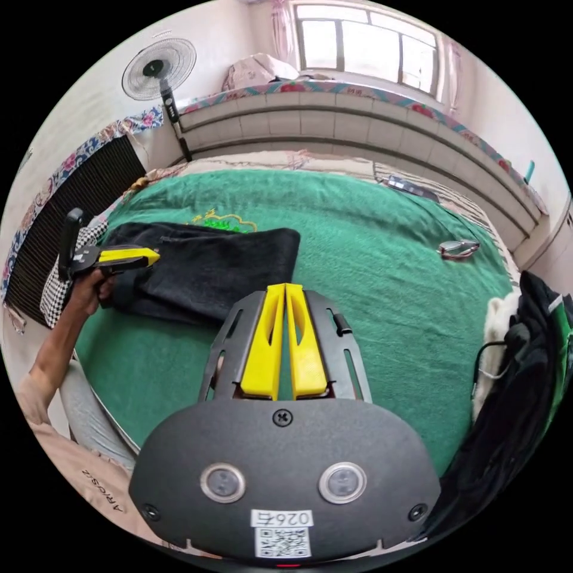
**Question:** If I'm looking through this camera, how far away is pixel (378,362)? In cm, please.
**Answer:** 20.0 centimetres

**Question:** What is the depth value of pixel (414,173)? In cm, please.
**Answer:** 81.8 centimetres

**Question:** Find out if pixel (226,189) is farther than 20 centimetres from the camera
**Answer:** Yes

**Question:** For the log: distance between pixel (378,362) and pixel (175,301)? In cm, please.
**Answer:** 33.5 centimetres

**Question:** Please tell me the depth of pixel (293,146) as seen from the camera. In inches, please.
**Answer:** 37.5 inches

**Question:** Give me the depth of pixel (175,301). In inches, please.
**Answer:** 10.0 inches

